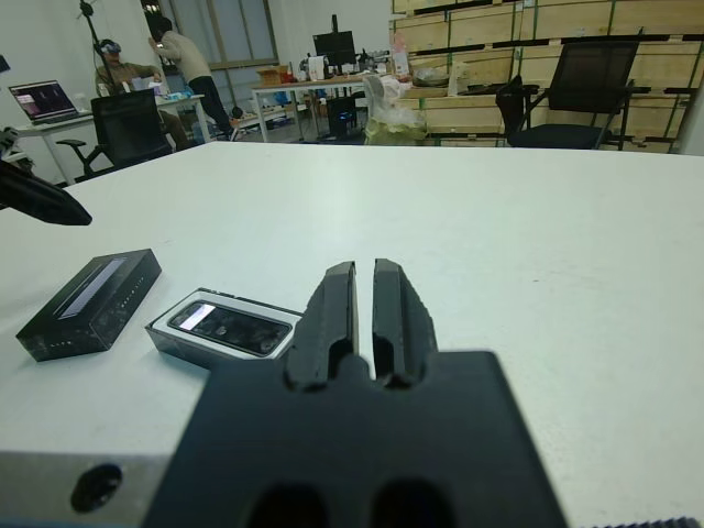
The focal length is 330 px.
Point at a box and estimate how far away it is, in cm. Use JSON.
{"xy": [81, 321], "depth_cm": 22.0}
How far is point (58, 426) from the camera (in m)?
0.179
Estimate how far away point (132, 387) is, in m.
0.200
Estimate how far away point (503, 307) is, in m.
0.234
